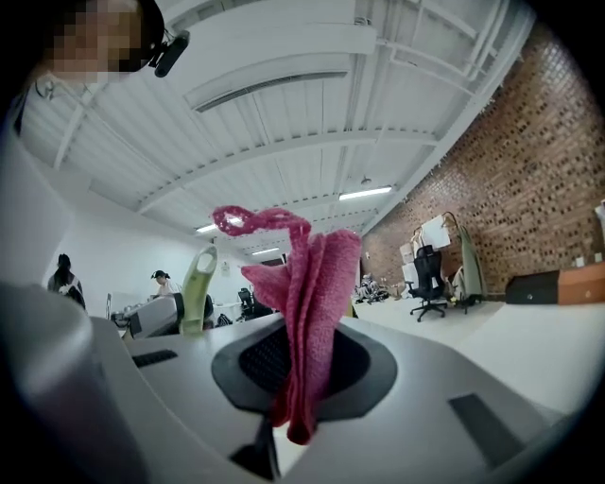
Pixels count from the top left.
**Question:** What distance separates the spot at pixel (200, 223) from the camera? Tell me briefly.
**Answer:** Estimated at 3.28 m.

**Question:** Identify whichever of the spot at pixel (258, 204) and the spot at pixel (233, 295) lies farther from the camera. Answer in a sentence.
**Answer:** It's the spot at pixel (233, 295).

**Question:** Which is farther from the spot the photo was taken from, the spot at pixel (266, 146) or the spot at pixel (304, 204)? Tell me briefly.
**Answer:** The spot at pixel (304, 204), by depth.

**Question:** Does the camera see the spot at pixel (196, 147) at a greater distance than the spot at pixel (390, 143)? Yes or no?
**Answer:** No.

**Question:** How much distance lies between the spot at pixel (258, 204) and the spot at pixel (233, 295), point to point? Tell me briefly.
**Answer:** Roughly 3.47 m in a straight line.

